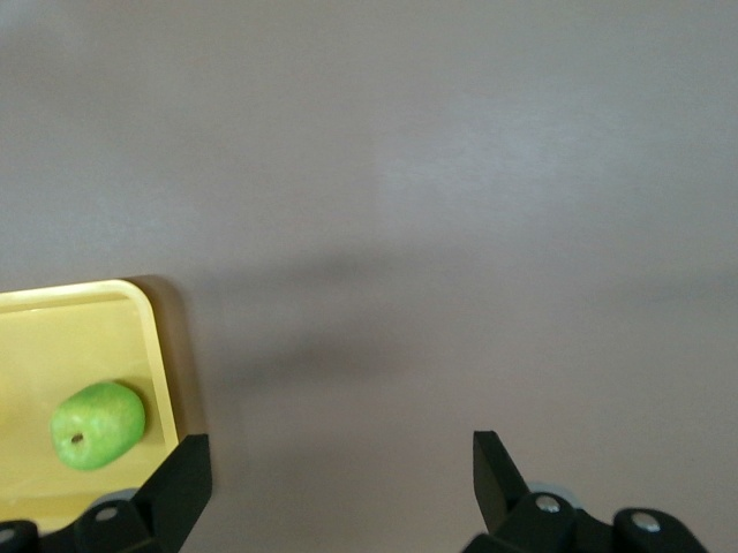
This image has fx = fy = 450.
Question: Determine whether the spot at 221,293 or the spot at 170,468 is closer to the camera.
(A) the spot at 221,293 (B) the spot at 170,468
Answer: (B)

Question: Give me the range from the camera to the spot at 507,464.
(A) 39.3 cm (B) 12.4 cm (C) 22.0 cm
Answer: (B)

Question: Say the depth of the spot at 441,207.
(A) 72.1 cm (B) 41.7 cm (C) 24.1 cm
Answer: (B)

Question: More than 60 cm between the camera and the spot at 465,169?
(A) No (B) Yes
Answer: (A)

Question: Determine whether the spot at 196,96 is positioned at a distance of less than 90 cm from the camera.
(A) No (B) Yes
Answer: (B)

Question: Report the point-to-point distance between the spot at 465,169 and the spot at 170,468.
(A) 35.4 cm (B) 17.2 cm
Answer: (A)

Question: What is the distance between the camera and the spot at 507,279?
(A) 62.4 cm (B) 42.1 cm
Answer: (B)

